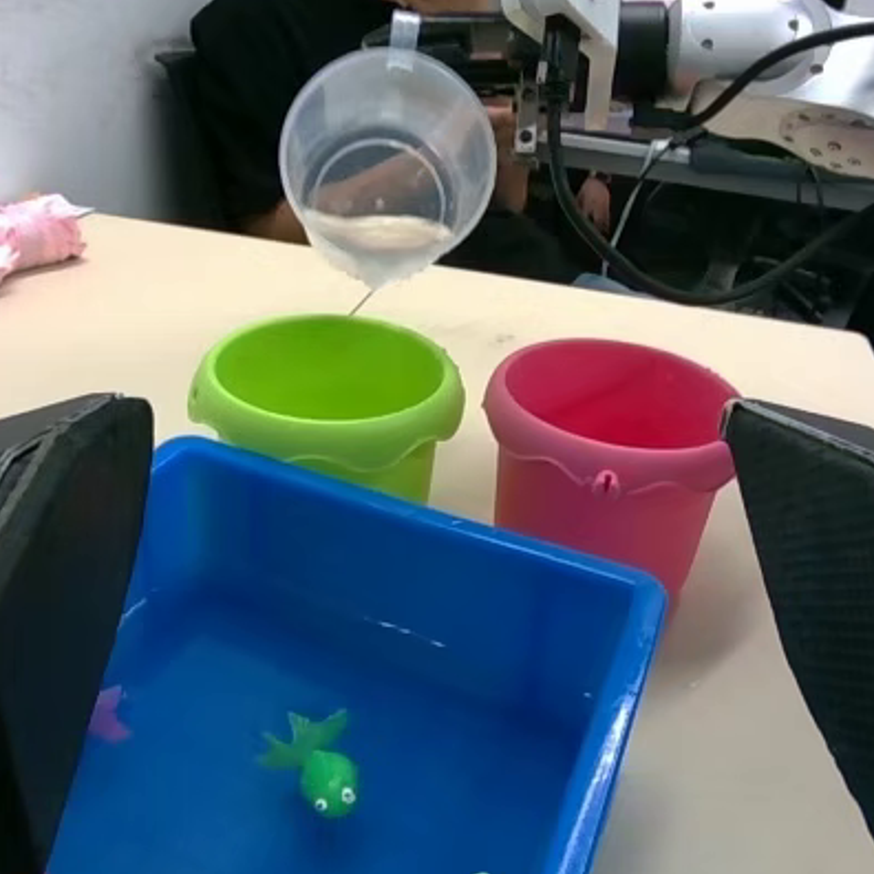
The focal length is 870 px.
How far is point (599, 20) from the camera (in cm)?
34.4
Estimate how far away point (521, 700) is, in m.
0.311
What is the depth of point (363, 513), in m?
0.315
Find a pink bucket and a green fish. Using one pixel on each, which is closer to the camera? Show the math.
Pink bucket: at (616, 455), depth ≈ 32.8 cm
Green fish: at (325, 773), depth ≈ 27.5 cm
Depths: 27.5 < 32.8
Answer: green fish
